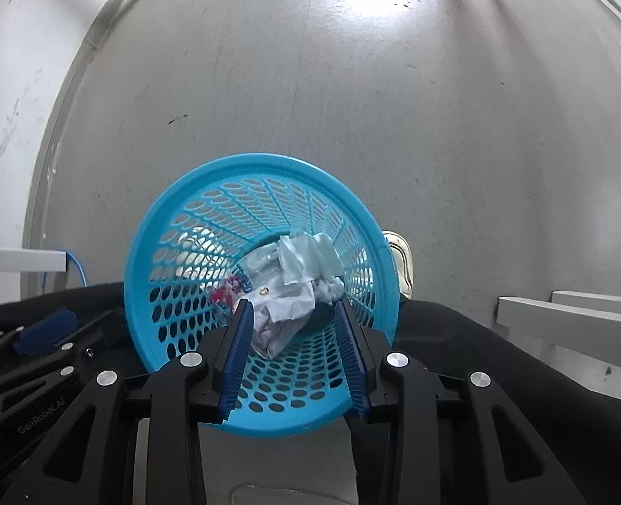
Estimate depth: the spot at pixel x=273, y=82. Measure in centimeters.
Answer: 50.6cm
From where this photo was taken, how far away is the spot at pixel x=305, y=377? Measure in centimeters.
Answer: 31.9cm
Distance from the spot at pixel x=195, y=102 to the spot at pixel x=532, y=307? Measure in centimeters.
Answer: 74.7cm
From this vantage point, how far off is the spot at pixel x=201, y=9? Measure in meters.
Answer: 0.533m
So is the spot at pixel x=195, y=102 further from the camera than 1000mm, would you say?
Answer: nope
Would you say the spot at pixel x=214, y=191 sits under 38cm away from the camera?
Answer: yep
